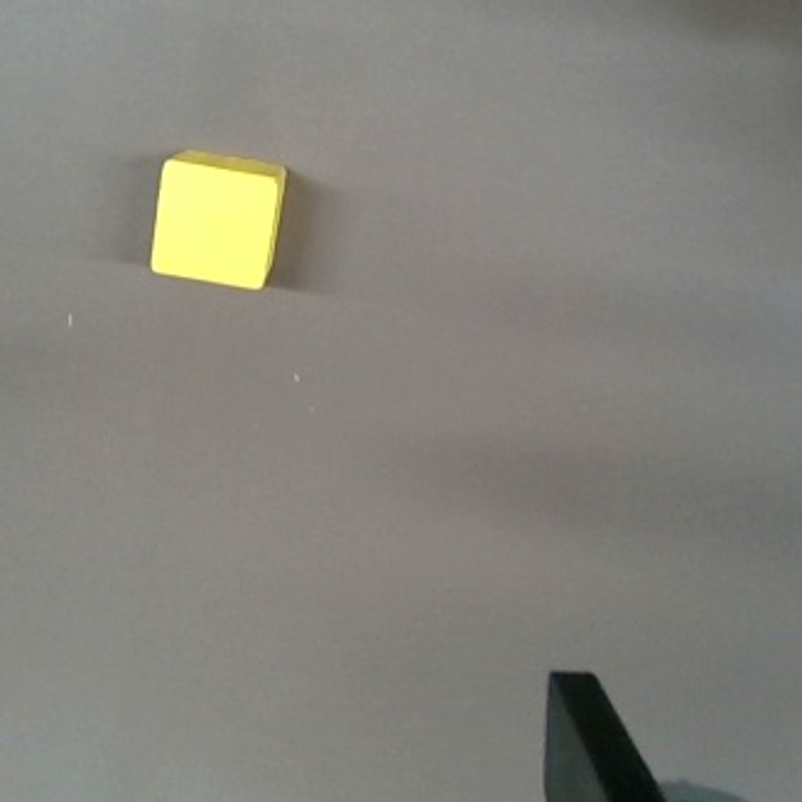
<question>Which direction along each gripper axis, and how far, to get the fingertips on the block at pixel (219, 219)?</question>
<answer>38 millimetres left, 86 millimetres up and 251 millimetres forward</answer>
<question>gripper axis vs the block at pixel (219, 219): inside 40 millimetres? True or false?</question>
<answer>false</answer>
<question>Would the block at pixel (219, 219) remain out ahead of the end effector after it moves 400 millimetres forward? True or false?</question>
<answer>false</answer>
